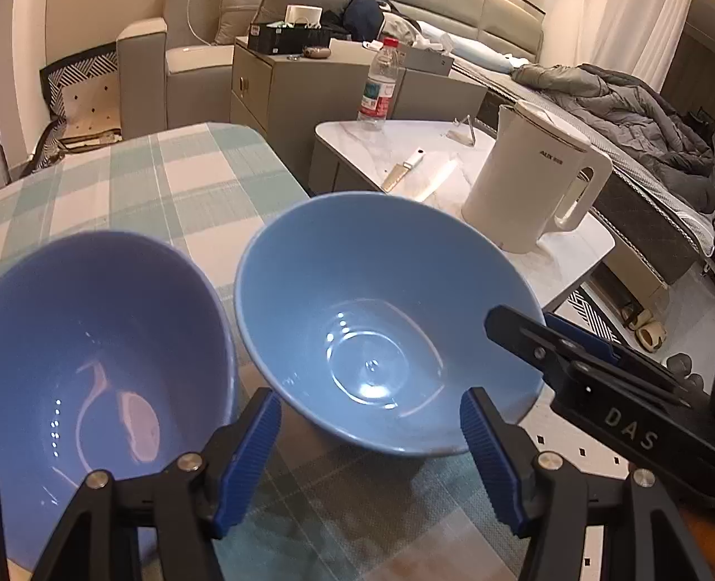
[request] Which is at a greater distance from the camera, the spot at pixel [282, 304] or the checked tablecloth @ [151, 189]?
[reply] the checked tablecloth @ [151, 189]
[request] Depth estimate for the spot at pixel [463, 115], please. In meters, please.
[reply] 0.99 m
[request] For this image, determine the depth of the spot at pixel [432, 520]. In meters, please.
[reply] 0.17 m
